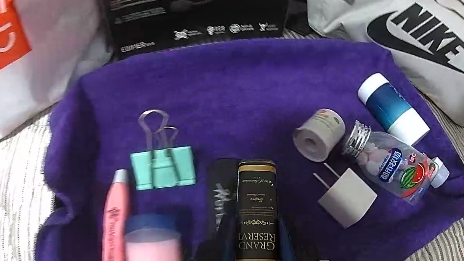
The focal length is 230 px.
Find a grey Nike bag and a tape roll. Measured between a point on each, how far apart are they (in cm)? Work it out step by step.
Grey Nike bag: at (424, 4), depth: about 16.7 cm
Tape roll: at (316, 139), depth: about 16.0 cm
Difference in the image plane: about 21.8 cm
Depth difference = 16.7 - 16.0 = 0.7 cm
Total distance = sqrt(difference in the image plane^2 + depth difference^2) = sqrt(21.8^2 + 0.7^2) = 21.8 cm
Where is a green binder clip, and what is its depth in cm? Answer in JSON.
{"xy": [167, 166], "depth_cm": 14.8}
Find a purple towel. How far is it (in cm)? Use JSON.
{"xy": [235, 99], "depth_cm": 20.1}
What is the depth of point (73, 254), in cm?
10.2
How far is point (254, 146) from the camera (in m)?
0.18
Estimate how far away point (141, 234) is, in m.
0.12
